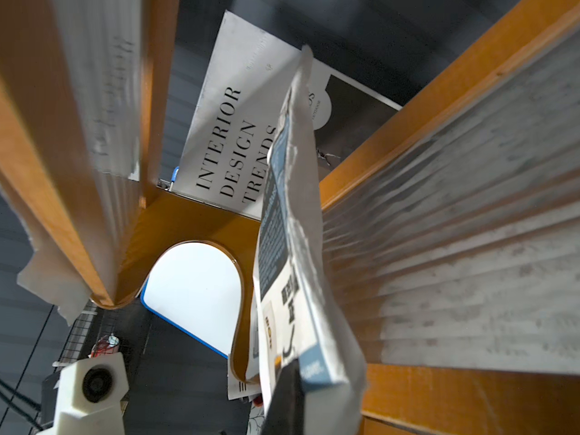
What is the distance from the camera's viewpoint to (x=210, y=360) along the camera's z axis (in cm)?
71.7

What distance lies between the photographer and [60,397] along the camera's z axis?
195 mm

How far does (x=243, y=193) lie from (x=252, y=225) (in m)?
0.034

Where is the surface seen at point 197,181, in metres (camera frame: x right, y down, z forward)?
(-0.094, -0.034, 0.318)

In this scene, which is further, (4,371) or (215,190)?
(4,371)

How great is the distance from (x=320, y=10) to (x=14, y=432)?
2.587 ft

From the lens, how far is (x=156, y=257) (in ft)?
0.952

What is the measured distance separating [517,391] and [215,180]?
288 millimetres

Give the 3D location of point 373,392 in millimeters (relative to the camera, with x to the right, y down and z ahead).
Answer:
(37, 73, 136)

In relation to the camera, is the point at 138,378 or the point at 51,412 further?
the point at 138,378

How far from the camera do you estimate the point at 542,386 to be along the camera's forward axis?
0.079 metres

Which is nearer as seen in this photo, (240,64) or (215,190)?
(240,64)

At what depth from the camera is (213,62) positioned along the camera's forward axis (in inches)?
11.35

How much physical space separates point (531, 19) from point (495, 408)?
133mm

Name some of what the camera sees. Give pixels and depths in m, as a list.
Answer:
- white book (223,129): 0.309 m

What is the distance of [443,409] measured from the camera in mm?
103

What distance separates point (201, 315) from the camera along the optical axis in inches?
20.82

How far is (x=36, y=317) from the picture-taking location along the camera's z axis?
62.1cm
